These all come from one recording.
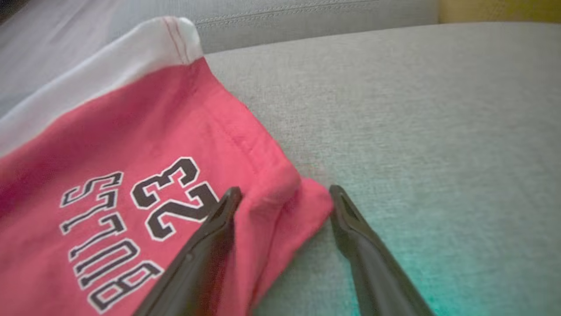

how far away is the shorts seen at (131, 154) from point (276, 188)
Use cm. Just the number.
8.0
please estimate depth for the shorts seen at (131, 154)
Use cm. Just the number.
11.1
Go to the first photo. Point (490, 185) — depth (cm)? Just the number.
9.5
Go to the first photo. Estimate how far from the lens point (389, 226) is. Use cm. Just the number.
9.0
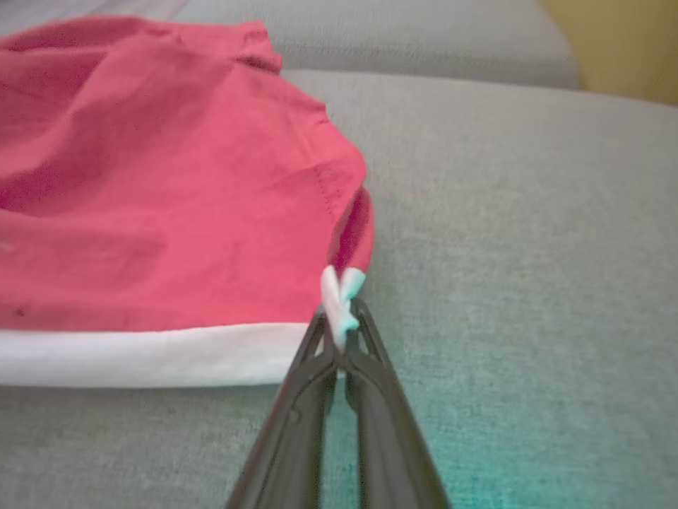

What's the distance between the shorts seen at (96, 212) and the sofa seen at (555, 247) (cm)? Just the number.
18.5
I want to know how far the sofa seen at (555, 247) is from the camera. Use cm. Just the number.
14.2
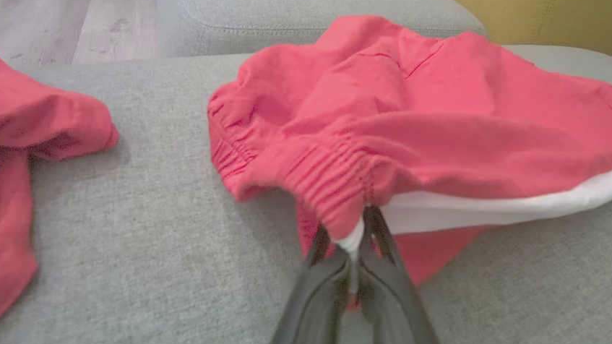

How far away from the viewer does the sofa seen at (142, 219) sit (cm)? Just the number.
16.0
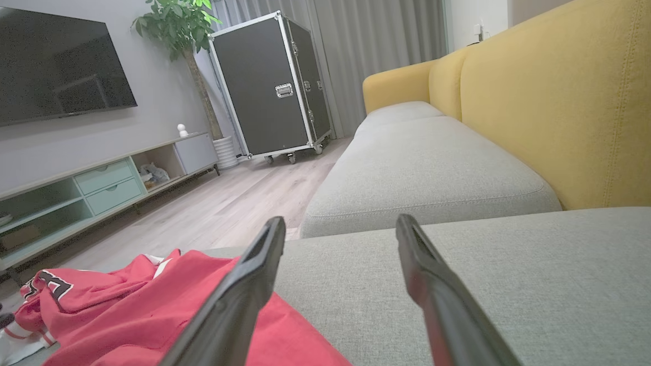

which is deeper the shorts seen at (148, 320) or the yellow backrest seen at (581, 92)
yellow backrest
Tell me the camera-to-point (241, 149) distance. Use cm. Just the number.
398.4
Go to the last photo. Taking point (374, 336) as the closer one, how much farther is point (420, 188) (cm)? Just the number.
36.9
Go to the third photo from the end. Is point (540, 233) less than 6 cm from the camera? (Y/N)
N
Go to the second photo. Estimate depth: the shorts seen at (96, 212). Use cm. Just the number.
13.8
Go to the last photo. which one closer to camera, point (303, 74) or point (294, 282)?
point (294, 282)
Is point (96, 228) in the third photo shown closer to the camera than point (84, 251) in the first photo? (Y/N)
N
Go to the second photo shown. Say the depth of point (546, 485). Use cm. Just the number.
8.7
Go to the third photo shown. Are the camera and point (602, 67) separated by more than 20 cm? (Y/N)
Y
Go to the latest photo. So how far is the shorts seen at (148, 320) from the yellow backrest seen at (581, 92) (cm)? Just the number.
71.9
